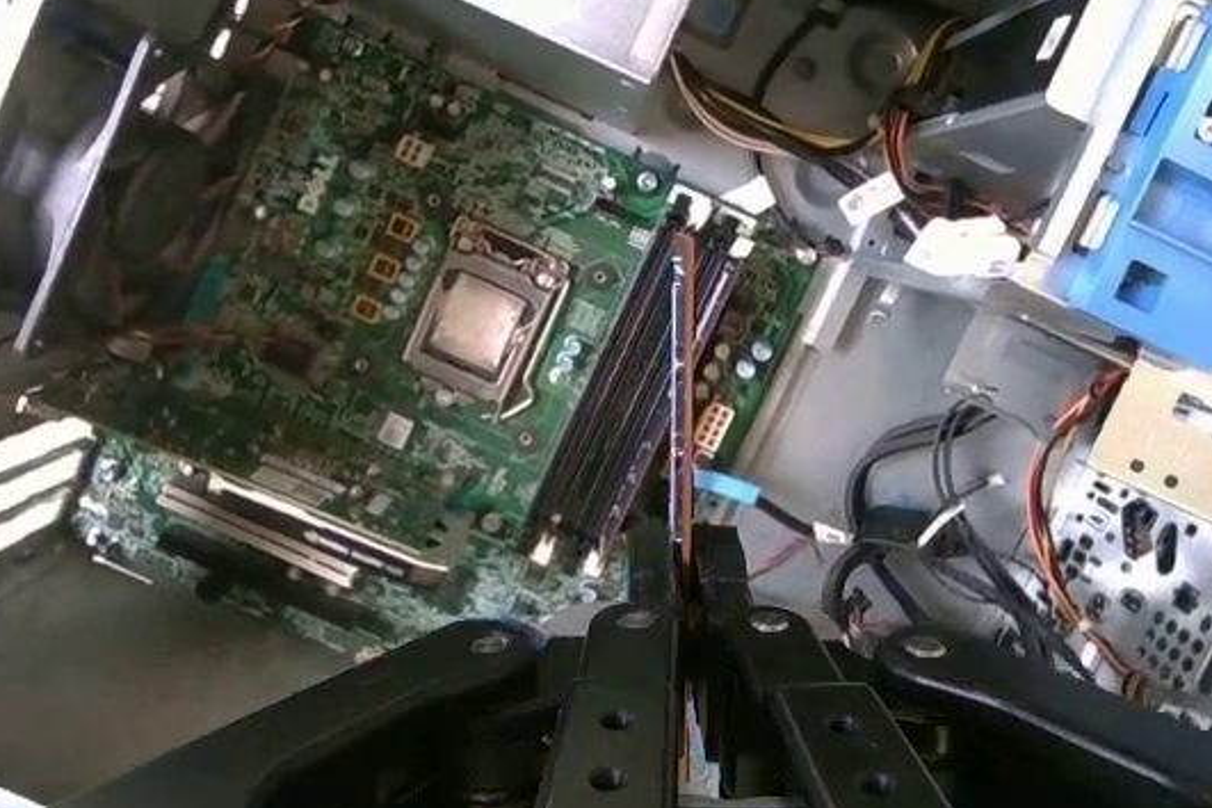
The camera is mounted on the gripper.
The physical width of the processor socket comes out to 4.9 cm.
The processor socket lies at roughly 37.0 cm from the camera.
